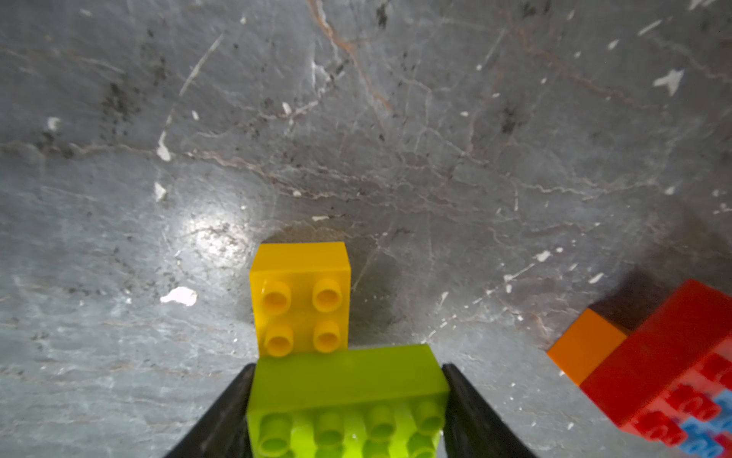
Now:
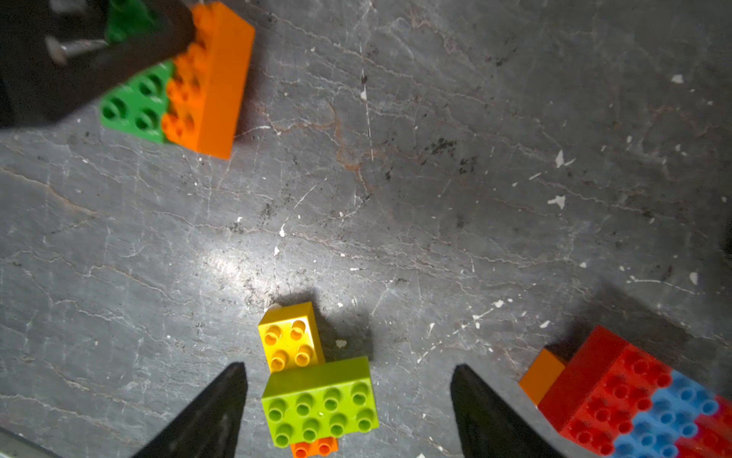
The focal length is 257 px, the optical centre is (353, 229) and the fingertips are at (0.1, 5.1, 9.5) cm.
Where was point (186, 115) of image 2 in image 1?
out of view
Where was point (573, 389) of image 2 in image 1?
[644, 369]
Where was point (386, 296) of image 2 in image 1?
[377, 259]
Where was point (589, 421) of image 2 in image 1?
[674, 415]
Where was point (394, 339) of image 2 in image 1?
[388, 320]
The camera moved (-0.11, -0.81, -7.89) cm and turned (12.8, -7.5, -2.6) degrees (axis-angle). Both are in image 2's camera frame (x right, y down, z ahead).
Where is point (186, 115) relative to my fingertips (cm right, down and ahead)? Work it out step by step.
Same point in image 1: out of view, so can't triangulate
Depth ≈ 12.3 cm
Right of the camera ≈ -8.0 cm
Down from the camera ≈ -5.1 cm
From the fingertips = (right, down, depth) - fingertips = (-8.0, -5.1, 12.3) - (0.1, 5.1, 9.5) = (-8.1, -10.2, 2.8) cm
Between the fingers? no
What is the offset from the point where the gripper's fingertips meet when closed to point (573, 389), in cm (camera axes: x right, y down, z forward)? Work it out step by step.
Same point in image 1: (644, 369)
Lens distortion: small
With the camera's turn undone = (644, 369) rotated by (-12.8, 7.5, 2.6) degrees = (801, 520)
Shift in x = 801 - 573 = 228 px
Pixels from centre = 801 - 353 = 448 px
Depth = (focal length * move right - pixels from centre * move ahead) / shift = (257 * (-0.11) - 448 * (-7.89)) / 228 = (-28.27 - (-3534.72)) / 228 = 3506.45 / 228 = 15.4 cm
Right of the camera ≈ 13.2 cm
Down from the camera ≈ 9.0 cm
From the fingertips = (right, down, depth) - fingertips = (13.2, 9.0, 15.4) - (0.1, 5.1, 9.5) = (13.1, 3.9, 5.9) cm
Between the fingers? no
